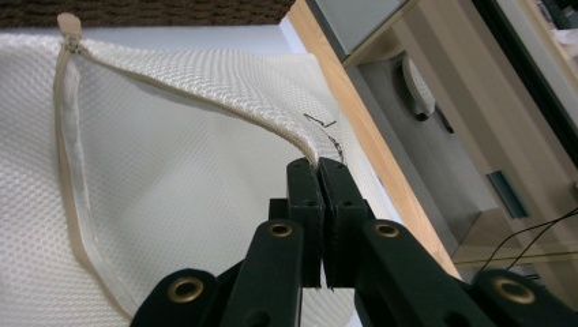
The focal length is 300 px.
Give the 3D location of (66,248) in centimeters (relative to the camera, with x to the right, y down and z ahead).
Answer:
(-14.4, 5.5, 19.0)

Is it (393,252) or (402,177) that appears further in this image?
(402,177)

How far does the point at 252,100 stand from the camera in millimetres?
137

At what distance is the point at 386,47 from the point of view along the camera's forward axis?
1565 millimetres

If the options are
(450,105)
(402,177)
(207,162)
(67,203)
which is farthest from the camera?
(450,105)

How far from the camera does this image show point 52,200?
19.6 centimetres

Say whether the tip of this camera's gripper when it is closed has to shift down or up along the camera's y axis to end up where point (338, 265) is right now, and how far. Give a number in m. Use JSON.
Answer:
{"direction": "down", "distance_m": 0.021}

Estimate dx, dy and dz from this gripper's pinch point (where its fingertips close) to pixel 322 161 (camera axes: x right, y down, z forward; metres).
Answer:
(0.004, -0.007, 0.002)

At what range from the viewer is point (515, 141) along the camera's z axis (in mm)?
1114

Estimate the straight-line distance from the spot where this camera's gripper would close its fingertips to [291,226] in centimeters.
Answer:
4.2

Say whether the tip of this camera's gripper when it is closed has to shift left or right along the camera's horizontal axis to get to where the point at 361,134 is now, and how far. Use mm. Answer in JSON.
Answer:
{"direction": "right", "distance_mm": 100}

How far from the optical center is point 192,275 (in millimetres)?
59

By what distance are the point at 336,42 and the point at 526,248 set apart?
4.037ft

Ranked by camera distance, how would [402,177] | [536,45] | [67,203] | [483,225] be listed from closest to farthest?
1. [67,203]
2. [402,177]
3. [536,45]
4. [483,225]

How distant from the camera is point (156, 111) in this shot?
0.828 ft

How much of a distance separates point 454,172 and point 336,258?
1.93m

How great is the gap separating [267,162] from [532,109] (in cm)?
118.2

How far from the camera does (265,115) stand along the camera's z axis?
0.421 ft

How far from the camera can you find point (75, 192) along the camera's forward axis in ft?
0.66

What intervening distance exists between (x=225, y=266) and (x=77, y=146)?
0.456ft

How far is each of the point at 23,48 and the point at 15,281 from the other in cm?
13.6

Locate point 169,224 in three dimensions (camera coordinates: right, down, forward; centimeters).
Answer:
(-9.1, 4.7, 22.8)

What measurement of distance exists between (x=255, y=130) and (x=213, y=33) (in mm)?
124

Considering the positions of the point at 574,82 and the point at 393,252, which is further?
the point at 574,82

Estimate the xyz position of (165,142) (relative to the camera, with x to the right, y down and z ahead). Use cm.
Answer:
(-10.4, -1.8, 25.0)

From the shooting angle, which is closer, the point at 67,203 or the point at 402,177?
the point at 67,203

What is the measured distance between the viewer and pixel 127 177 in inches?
8.66
